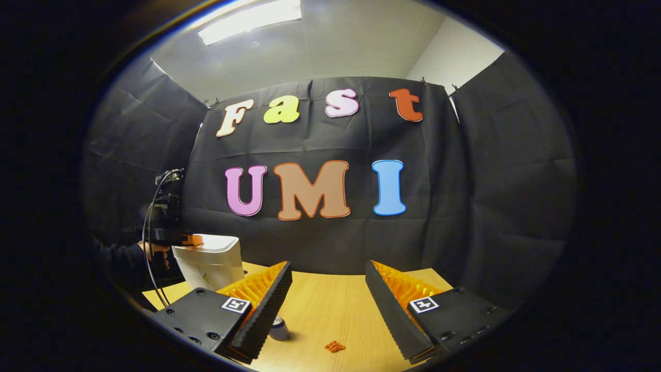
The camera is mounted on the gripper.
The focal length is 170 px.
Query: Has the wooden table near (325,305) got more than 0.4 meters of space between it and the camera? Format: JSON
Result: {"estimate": true}
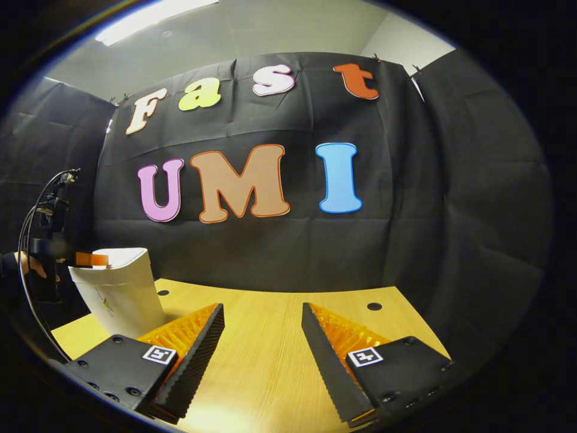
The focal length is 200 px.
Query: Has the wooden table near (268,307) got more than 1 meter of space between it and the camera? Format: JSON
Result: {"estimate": false}
